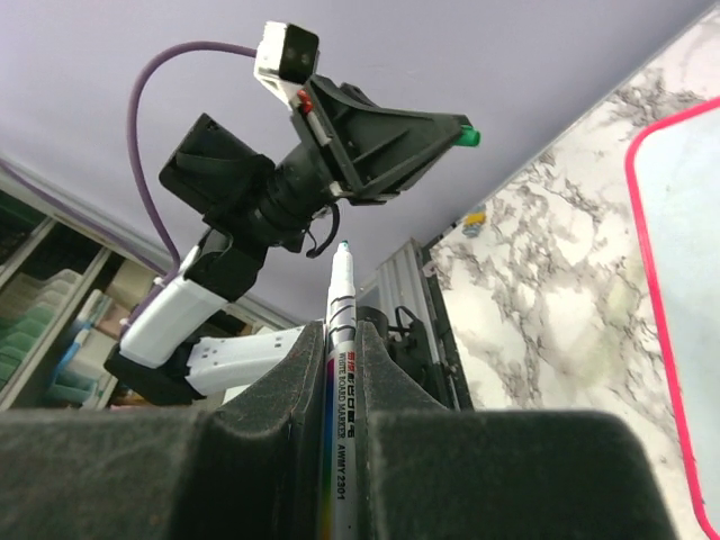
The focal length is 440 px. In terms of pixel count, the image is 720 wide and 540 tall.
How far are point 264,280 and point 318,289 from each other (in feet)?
0.35

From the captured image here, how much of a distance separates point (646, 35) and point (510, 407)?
53.9 cm

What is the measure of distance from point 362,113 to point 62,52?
19.77 inches

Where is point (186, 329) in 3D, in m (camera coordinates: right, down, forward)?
(-0.198, 0.063, 0.493)

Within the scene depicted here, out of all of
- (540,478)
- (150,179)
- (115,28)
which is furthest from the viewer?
(150,179)

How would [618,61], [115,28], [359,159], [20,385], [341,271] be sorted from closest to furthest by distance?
[341,271] < [359,159] < [115,28] < [618,61] < [20,385]

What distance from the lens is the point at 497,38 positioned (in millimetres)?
595

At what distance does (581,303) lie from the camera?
0.47 metres

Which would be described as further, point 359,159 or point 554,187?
point 554,187

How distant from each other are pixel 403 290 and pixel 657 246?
0.47m

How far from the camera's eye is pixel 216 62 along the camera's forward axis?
1.955 ft

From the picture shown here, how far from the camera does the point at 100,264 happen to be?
93.17 inches

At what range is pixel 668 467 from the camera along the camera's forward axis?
33.3 cm

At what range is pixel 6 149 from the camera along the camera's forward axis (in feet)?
2.15

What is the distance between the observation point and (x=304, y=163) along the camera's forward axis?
350mm

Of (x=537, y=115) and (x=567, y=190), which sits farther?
(x=537, y=115)

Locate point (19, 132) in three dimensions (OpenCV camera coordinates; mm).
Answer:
(-503, -206, 639)

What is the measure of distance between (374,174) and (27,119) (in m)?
0.60

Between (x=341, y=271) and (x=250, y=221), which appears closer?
(x=341, y=271)

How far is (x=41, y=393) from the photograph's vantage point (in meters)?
1.85

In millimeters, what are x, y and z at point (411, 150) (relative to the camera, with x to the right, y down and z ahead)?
(34, -85, 308)

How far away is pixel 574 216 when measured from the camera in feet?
1.75

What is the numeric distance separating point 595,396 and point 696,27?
479 millimetres
